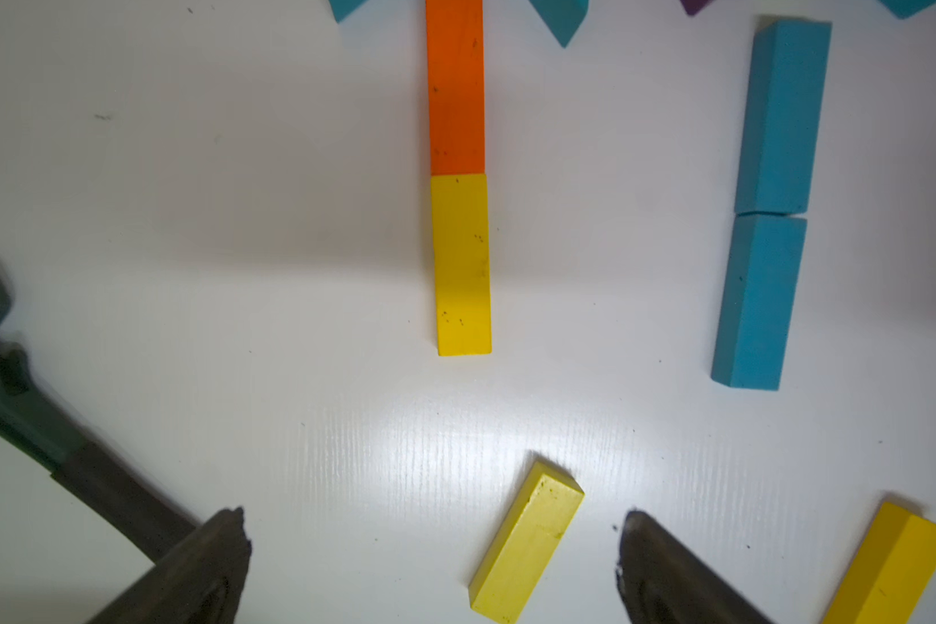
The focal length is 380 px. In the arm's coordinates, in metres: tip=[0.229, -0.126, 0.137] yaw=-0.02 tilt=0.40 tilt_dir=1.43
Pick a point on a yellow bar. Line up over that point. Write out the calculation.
Yellow bar: pixel (550, 497)
Where the gripper would land: (422, 390)
Error right in the picture ≈ 0.072 m
Error up in the picture ≈ -0.056 m
Picture right, in the arm's axes = (cos(yaw), sin(yaw)) = (cos(-0.02), sin(-0.02)) = (1.000, -0.020)
Picture up, in the arm's axes = (-sin(yaw), cos(yaw)) = (0.020, 1.000)
Move = error right × picture right + error up × picture up = 0.072 × (1.000, -0.020) + (-0.056) × (0.020, 1.000) = (0.071, -0.057) m
New position = tip + move = (0.229, -0.126) + (0.071, -0.057) = (0.300, -0.183) m
Distance to move = √(0.071² + (-0.057)²) = 0.091 m
Lined up before moving (within 0.02 m)? 0.091 ≥ 0.02, so no
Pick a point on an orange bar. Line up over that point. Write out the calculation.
Orange bar: pixel (454, 5)
Where the gripper would land: (422, 390)
Error right in the picture ≈ 0.017 m
Error up in the picture ≈ 0.187 m
Picture right, in the arm's axes = (cos(yaw), sin(yaw)) = (cos(-0.02), sin(-0.02)) = (1.000, -0.020)
Picture up, in the arm's axes = (-sin(yaw), cos(yaw)) = (0.020, 1.000)
Move = error right × picture right + error up × picture up = 0.017 × (1.000, -0.020) + 0.187 × (0.020, 1.000) = (0.021, 0.187) m
New position = tip + move = (0.229, -0.126) + (0.021, 0.187) = (0.250, 0.061) m
Distance to move = √(0.021² + 0.187²) = 0.188 m
Lined up before moving (within 0.02 m)? 0.188 ≥ 0.02, so no
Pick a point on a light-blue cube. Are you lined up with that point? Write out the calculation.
Light-blue cube: pixel (766, 240)
Where the gripper would land: (422, 390)
Error right in the picture ≈ 0.185 m
Error up in the picture ≈ 0.079 m
Picture right, in the arm's axes = (cos(yaw), sin(yaw)) = (cos(-0.02), sin(-0.02)) = (1.000, -0.020)
Picture up, in the arm's axes = (-sin(yaw), cos(yaw)) = (0.020, 1.000)
Move = error right × picture right + error up × picture up = 0.185 × (1.000, -0.020) + 0.079 × (0.020, 1.000) = (0.187, 0.075) m
New position = tip + move = (0.229, -0.126) + (0.187, 0.075) = (0.416, -0.051) m
Distance to move = √(0.187² + 0.075²) = 0.201 m
Lined up (within 0.02 m)? 0.201 ≥ 0.02, so no
